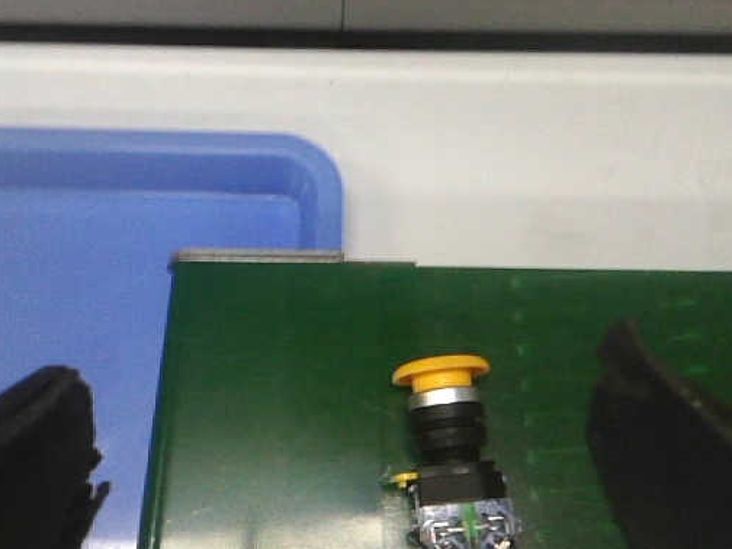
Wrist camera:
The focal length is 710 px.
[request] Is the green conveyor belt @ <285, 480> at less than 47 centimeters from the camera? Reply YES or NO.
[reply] YES
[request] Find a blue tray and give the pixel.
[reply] <67, 262>
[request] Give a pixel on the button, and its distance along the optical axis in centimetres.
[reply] <453, 469>, 26 centimeters
